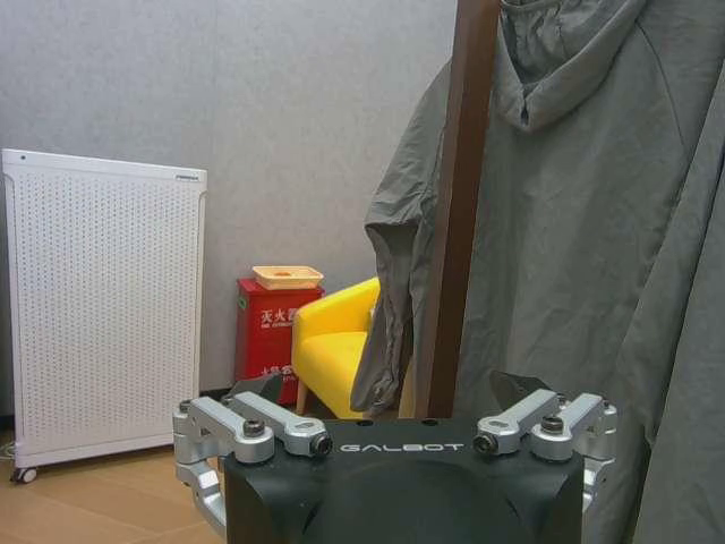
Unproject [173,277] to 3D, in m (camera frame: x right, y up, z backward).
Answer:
(-0.624, 0.007, -1.470)

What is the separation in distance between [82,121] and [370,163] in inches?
46.49

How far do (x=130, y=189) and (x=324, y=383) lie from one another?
87.6 cm

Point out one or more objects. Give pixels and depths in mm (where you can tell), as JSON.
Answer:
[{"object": "grey jacket", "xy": [566, 249]}, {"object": "red box", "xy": [278, 328], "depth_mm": 1821}, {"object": "white appliance", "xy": [101, 305], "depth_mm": 1371}]

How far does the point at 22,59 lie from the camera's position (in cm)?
145.3

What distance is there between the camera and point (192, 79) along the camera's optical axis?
1701 millimetres

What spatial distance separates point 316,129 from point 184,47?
1.971ft

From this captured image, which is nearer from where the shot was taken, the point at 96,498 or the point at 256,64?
the point at 96,498

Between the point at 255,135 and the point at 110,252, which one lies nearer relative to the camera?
the point at 110,252

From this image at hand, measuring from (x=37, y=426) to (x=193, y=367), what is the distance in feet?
1.513

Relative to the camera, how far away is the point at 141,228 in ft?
4.585

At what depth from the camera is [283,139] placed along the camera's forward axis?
1.924 metres

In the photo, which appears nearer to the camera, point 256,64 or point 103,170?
point 103,170

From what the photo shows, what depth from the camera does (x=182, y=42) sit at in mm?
1661

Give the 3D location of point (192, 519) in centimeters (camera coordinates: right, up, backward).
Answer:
(-48.2, -67.6, -125.1)

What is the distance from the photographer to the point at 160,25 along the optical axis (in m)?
1.616

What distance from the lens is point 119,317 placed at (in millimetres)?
1401

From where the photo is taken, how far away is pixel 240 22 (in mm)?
1742
